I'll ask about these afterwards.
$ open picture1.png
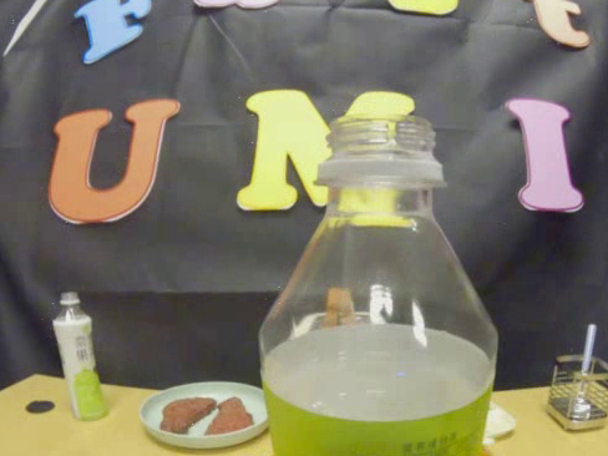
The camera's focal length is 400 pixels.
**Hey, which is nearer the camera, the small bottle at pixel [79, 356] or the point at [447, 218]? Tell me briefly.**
The small bottle at pixel [79, 356] is nearer.

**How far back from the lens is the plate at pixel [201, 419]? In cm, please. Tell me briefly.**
Maybe 49.1 cm.

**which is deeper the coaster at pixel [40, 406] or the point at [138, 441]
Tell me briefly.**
The coaster at pixel [40, 406] is the farther one.

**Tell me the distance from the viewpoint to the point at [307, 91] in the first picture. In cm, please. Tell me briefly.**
Approximately 78.7 cm.

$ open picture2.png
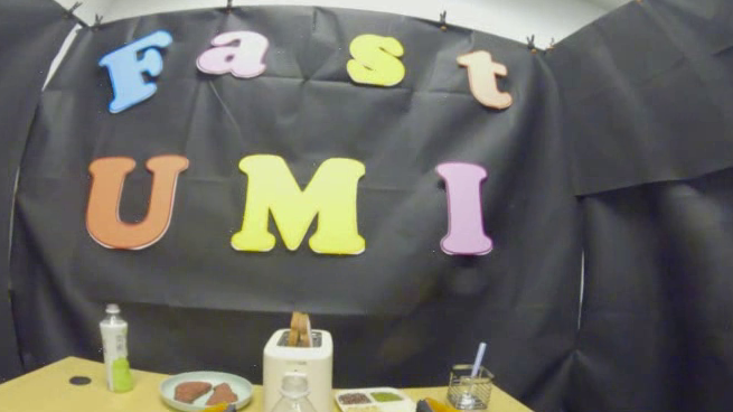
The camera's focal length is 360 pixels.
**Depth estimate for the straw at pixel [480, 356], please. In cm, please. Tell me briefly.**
About 67.6 cm.

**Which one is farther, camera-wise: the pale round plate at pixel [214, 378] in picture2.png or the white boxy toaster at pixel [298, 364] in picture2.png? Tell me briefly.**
The pale round plate is farther.

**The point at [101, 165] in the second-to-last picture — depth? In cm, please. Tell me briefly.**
Maybe 77.2 cm.

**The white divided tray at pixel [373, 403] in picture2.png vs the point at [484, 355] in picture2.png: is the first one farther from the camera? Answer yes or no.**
No

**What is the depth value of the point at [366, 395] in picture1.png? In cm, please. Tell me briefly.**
Maybe 7.9 cm.

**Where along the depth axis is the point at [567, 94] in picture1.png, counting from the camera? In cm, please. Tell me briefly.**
It's roughly 72.5 cm from the lens.

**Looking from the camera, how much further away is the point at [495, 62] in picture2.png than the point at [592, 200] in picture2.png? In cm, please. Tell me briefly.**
Close to 16.8 cm.

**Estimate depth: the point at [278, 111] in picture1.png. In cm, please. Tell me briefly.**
Close to 78.0 cm.

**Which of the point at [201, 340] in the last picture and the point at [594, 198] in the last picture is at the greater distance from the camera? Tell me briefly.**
The point at [594, 198] in the last picture, I'd say.

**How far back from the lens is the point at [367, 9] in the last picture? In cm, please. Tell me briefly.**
About 116.7 cm from the camera.

